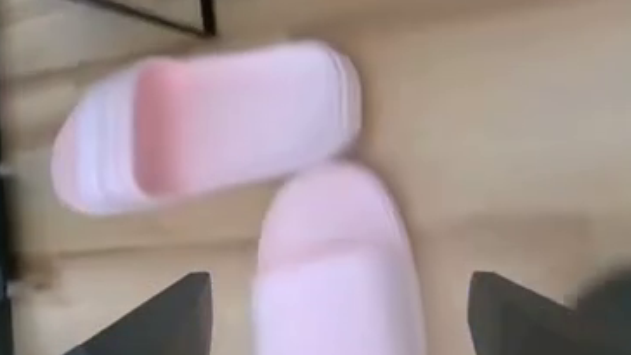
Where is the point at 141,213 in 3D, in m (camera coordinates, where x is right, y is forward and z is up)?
(-0.135, 0.431, -0.028)

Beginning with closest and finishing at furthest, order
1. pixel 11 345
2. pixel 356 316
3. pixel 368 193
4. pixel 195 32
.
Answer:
pixel 356 316 < pixel 368 193 < pixel 195 32 < pixel 11 345

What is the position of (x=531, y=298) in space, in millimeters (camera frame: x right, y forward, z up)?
(35, 92, -20)

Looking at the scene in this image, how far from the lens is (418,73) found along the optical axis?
337mm

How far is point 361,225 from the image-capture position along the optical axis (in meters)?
0.322

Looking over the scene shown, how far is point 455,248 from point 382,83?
10.8 cm

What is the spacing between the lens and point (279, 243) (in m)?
0.342

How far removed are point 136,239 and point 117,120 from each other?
0.107 m

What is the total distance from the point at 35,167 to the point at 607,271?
445 millimetres

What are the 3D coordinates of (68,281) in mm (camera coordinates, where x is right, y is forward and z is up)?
(-209, 465, -88)

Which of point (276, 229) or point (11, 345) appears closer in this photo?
point (276, 229)

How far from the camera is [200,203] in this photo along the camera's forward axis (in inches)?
15.97

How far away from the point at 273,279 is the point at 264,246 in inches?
1.23

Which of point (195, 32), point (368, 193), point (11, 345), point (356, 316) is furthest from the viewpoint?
point (11, 345)

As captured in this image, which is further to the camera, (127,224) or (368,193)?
(127,224)

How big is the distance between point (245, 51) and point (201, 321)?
32.1 cm

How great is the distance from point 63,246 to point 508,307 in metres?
0.453

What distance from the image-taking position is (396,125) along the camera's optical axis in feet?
1.124

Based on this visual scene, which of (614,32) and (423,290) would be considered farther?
(423,290)

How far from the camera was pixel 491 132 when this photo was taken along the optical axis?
12.50 inches

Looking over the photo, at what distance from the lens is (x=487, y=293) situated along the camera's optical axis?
0.098 meters

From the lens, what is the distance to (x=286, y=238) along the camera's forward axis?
13.37 inches

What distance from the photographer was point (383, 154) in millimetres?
345
